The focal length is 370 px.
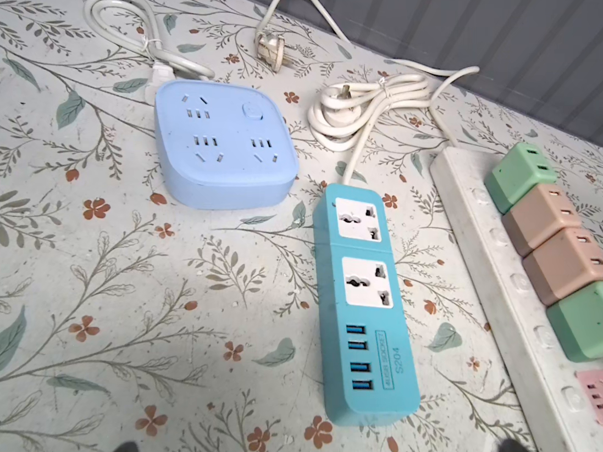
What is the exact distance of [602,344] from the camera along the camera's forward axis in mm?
235

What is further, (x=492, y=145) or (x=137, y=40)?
(x=492, y=145)

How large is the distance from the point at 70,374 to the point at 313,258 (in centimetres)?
16.4

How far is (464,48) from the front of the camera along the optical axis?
51.4 centimetres

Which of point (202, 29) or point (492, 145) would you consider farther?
point (492, 145)

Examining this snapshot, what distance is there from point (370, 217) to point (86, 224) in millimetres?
195

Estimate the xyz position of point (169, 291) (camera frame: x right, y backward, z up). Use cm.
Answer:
(-8.3, -23.7, -4.0)

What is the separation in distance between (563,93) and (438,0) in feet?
0.76

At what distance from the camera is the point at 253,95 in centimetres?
31.5

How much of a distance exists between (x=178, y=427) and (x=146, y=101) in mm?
244

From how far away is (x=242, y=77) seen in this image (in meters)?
0.38

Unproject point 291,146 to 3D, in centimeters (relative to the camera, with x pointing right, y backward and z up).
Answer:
(-0.7, -29.9, 5.7)

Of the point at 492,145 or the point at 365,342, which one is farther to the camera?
the point at 492,145

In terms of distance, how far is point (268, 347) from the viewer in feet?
0.77

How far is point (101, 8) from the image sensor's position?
375 millimetres

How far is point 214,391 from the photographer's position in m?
0.21

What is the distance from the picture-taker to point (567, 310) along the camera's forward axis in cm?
25.9

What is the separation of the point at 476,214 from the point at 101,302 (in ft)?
0.96

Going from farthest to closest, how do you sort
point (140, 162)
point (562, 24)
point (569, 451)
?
point (562, 24)
point (140, 162)
point (569, 451)

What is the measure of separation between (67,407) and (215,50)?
0.33 metres

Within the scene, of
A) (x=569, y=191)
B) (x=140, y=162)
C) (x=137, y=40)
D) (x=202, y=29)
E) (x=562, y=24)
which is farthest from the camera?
(x=562, y=24)

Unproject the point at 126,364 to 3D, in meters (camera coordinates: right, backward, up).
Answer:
(-0.097, -0.207, -0.073)

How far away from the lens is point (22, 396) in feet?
0.61
